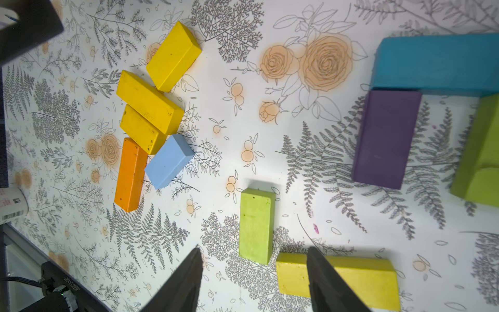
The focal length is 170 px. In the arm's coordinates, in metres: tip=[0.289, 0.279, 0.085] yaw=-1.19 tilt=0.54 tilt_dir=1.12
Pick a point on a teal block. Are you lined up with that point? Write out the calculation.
Teal block: pixel (437, 61)
Going straight down, the gripper lands at: (283, 209)
Error right in the picture ≈ 0.095 m
Error up in the picture ≈ 0.104 m
Picture right, in the arm's axes = (cos(yaw), sin(yaw)) = (cos(-1.19), sin(-1.19)) = (0.372, -0.928)
Picture up, in the arm's axes = (-sin(yaw), cos(yaw)) = (0.928, 0.372)
Move = error right * picture right + error up * picture up = 0.095 * (0.372, -0.928) + 0.104 * (0.928, 0.372) = (0.132, -0.049) m
Goal = tip + move = (0.289, 0.279) + (0.132, -0.049) = (0.421, 0.230) m
Length of the move = sqrt(0.132^2 + (-0.049)^2) = 0.141 m
Lined up (within 0.02 m)? 0.141 >= 0.02, so no
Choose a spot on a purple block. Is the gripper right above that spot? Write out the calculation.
Purple block: pixel (386, 138)
Going straight down, the gripper lands at: (283, 209)
Error right in the picture ≈ 0.072 m
Error up in the picture ≈ 0.062 m
Picture right, in the arm's axes = (cos(yaw), sin(yaw)) = (cos(-1.19), sin(-1.19)) = (0.372, -0.928)
Picture up, in the arm's axes = (-sin(yaw), cos(yaw)) = (0.928, 0.372)
Move = error right * picture right + error up * picture up = 0.072 * (0.372, -0.928) + 0.062 * (0.928, 0.372) = (0.084, -0.044) m
Goal = tip + move = (0.289, 0.279) + (0.084, -0.044) = (0.373, 0.235) m
Length of the move = sqrt(0.084^2 + (-0.044)^2) = 0.095 m
Lined up (within 0.02 m)? 0.095 >= 0.02, so no
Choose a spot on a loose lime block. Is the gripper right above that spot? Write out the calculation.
Loose lime block: pixel (256, 224)
Going straight down, the gripper lands at: (283, 209)
Error right in the picture ≈ -0.022 m
Error up in the picture ≈ -0.012 m
Picture right, in the arm's axes = (cos(yaw), sin(yaw)) = (cos(-1.19), sin(-1.19)) = (0.372, -0.928)
Picture up, in the arm's axes = (-sin(yaw), cos(yaw)) = (0.928, 0.372)
Move = error right * picture right + error up * picture up = -0.022 * (0.372, -0.928) + (-0.012) * (0.928, 0.372) = (-0.019, 0.016) m
Goal = tip + move = (0.289, 0.279) + (-0.019, 0.016) = (0.270, 0.295) m
Length of the move = sqrt((-0.019)^2 + 0.016^2) = 0.025 m
Lined up (within 0.02 m)? 0.025 >= 0.02, so no
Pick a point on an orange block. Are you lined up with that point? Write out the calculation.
Orange block: pixel (129, 176)
Going straight down, the gripper lands at: (283, 209)
Error right in the picture ≈ -0.192 m
Error up in the picture ≈ 0.018 m
Picture right, in the arm's axes = (cos(yaw), sin(yaw)) = (cos(-1.19), sin(-1.19)) = (0.372, -0.928)
Picture up, in the arm's axes = (-sin(yaw), cos(yaw)) = (0.928, 0.372)
Move = error right * picture right + error up * picture up = -0.192 * (0.372, -0.928) + 0.018 * (0.928, 0.372) = (-0.055, 0.185) m
Goal = tip + move = (0.289, 0.279) + (-0.055, 0.185) = (0.234, 0.464) m
Length of the move = sqrt((-0.055)^2 + 0.185^2) = 0.193 m
Lined up (within 0.02 m)? 0.193 >= 0.02, so no
